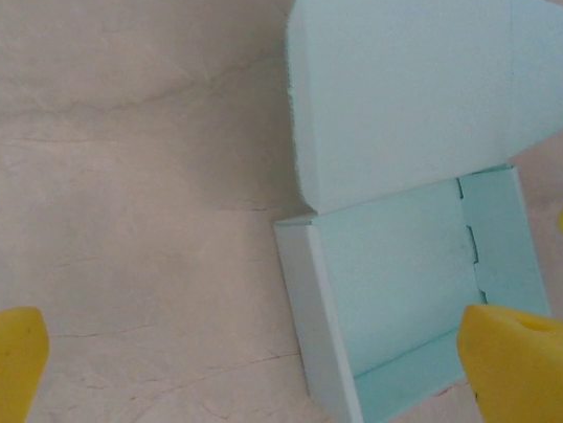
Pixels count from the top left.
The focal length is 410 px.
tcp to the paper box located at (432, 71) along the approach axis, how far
The fingertips would come level with the paper box located at (432, 71) after a forward move of 13.9 cm.
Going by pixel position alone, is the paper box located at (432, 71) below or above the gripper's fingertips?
The paper box located at (432, 71) appears above the gripper's fingertips in the photo.
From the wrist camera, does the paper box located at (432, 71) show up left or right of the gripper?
In the photo, the paper box located at (432, 71) is found to the right of the gripper.
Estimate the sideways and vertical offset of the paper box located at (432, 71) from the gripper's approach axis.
The sideways and vertical offset from the gripper's axis to the paper box located at (432, 71) is 9.2 cm to the right and 2.8 cm up.
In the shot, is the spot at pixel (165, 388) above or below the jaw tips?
The spot at pixel (165, 388) appears below the jaw tips in the shot.
